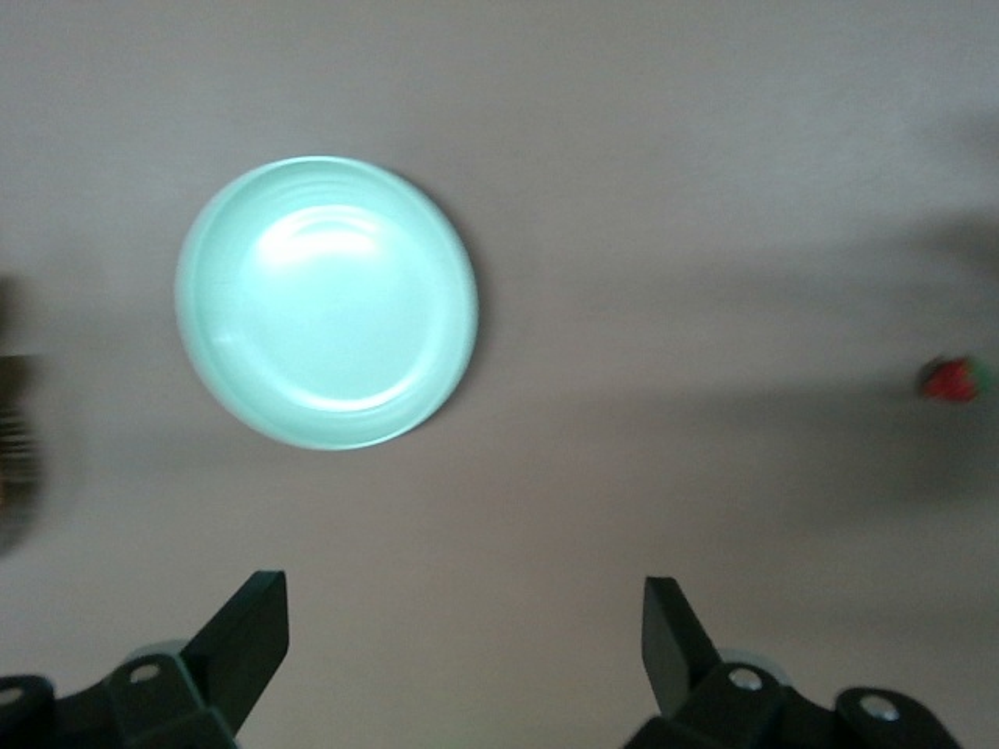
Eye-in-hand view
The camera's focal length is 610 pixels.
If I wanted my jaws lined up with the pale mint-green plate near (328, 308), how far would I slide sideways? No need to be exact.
Just about 114 mm left.
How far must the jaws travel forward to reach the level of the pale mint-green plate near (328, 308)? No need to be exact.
About 272 mm.
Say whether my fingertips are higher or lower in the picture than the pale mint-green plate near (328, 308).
In the picture, the fingertips appear lower than the pale mint-green plate near (328, 308).
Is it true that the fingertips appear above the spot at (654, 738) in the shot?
Yes.
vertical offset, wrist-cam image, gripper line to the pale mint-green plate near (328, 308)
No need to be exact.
It's 90 mm up.
